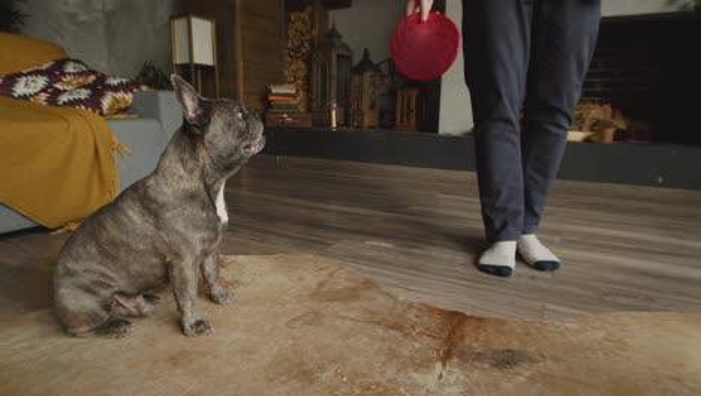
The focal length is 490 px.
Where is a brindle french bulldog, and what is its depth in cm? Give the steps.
Location: (159, 228)
Edges: (84, 333), (243, 108)
Span in pixels = √((243 − 84)² + (333 − 108)²) = 276 px
Real span ≈ 46.2 cm
Depth = focal length × real span / span in pixels = 490 × 46.2 / 276 = 82.0 cm
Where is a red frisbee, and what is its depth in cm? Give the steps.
Location: (424, 45)
Edges: (397, 68), (453, 23)
Span in pixels = √((453 − 397)² + (68 − 23)²) = 72 px
Real span ≈ 19.7 cm
Depth = focal length × real span / span in pixels = 490 × 19.7 / 72 = 134.1 cm
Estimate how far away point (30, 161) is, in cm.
134.7
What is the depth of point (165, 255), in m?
0.82
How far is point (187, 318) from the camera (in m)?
0.83
